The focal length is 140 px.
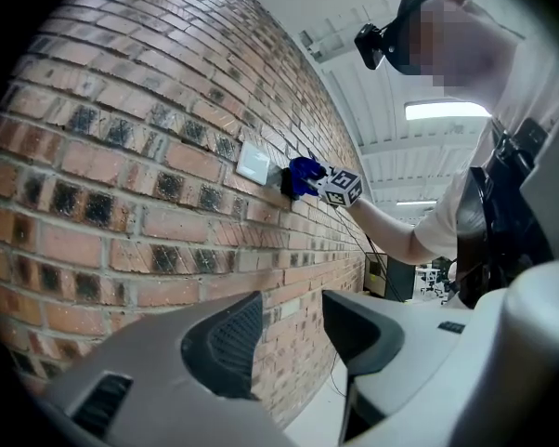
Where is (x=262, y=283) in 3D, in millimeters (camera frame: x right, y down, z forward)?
(-48, 165, 365)

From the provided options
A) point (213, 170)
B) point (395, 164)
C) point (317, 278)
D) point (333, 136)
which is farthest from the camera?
point (395, 164)

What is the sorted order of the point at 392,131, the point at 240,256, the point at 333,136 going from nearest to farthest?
the point at 240,256
the point at 333,136
the point at 392,131

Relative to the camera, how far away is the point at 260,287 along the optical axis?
0.36 metres

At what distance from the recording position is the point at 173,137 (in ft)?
0.66

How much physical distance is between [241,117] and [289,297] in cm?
57.2

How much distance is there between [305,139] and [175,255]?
24.33 inches

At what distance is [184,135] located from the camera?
0.706 feet

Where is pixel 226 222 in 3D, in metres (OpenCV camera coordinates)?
(-0.114, -0.002, 0.292)

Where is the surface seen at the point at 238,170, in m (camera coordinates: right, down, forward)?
(-0.095, -0.121, 0.304)

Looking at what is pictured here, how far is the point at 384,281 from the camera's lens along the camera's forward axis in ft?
3.48

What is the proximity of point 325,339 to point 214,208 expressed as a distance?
1.04 metres

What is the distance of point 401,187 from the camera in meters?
2.88

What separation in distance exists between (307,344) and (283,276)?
477 mm

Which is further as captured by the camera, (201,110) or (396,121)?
(396,121)

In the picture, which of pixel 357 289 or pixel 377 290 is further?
pixel 357 289

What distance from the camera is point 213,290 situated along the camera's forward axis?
0.26 metres

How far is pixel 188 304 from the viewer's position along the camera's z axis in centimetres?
22.2

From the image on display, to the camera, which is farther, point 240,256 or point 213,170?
point 240,256

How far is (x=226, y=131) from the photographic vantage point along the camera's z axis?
0.928 feet

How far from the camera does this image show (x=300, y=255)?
1.676 ft

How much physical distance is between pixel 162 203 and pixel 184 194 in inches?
1.65

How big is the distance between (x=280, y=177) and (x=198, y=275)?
346mm
